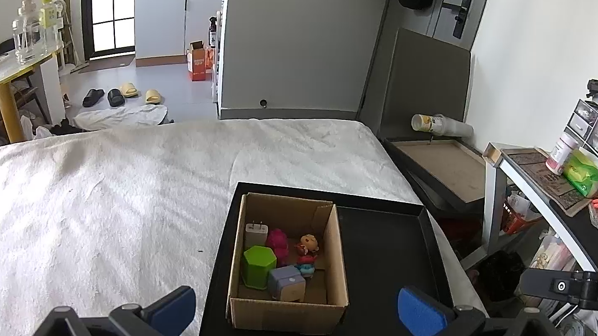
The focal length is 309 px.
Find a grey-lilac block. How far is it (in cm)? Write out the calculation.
Location: (286, 284)
Edge pixels: (267, 283), (305, 283)
Apparent span = 305 - 267 = 38 px
Real span ≈ 5.7 cm
Distance = focal length · real span / apparent span = 309 · 5.7 / 38 = 46.4 cm
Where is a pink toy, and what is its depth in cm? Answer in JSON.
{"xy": [278, 242], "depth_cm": 51.3}
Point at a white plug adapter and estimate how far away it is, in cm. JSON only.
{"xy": [256, 234], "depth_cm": 50.7}
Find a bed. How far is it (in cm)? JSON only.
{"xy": [114, 202], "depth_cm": 58.8}
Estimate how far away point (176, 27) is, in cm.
229.2
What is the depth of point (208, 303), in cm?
43.9
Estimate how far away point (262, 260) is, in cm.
46.4
